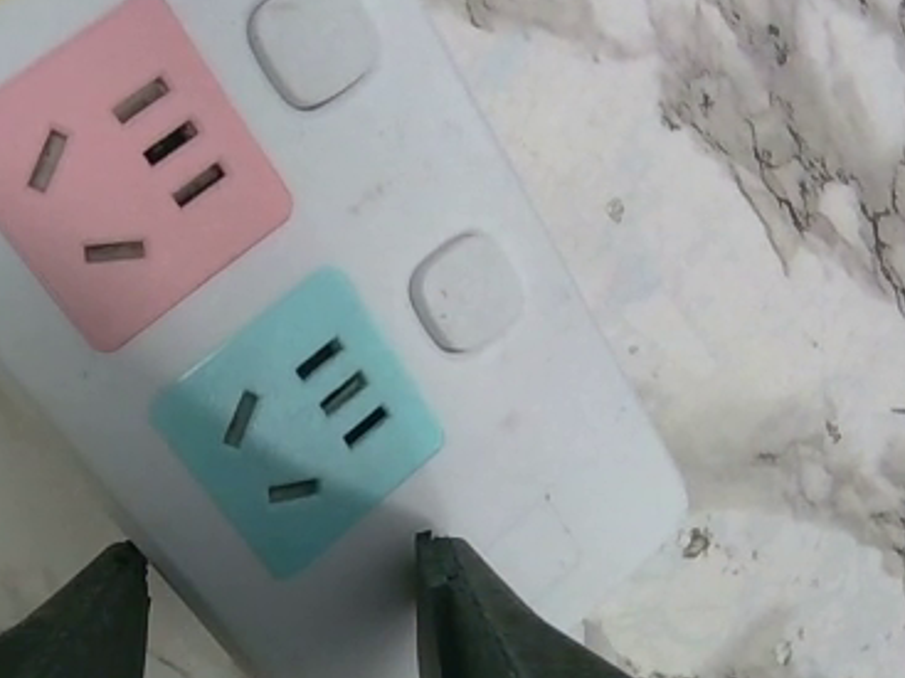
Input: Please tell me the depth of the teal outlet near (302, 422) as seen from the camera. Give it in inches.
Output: 5.4 inches.
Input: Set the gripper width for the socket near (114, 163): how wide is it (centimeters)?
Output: 3.3 centimeters.
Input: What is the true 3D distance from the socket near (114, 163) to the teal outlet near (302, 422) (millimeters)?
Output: 42 millimeters.
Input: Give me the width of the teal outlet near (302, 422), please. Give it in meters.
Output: 0.032 meters.
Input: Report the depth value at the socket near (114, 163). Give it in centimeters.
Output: 12.0 centimeters.
